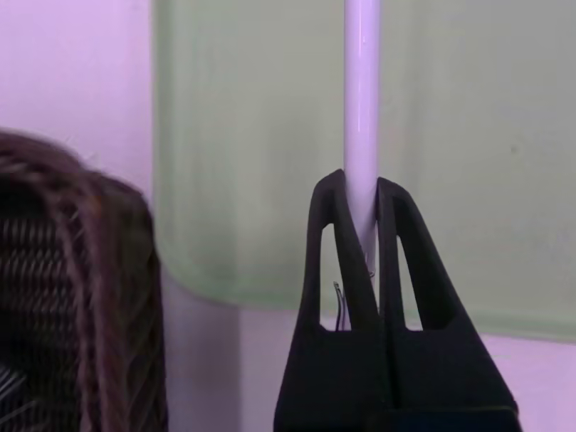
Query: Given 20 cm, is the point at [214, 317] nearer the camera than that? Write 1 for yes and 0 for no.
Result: 0
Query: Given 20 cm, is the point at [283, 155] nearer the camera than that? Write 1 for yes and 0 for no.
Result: 0
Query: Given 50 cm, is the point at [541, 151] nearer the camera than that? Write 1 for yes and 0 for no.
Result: 1
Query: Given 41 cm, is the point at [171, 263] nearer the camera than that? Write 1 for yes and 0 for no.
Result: 1
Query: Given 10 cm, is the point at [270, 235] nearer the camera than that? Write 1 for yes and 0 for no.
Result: 0
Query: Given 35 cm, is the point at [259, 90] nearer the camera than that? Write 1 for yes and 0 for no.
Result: 1
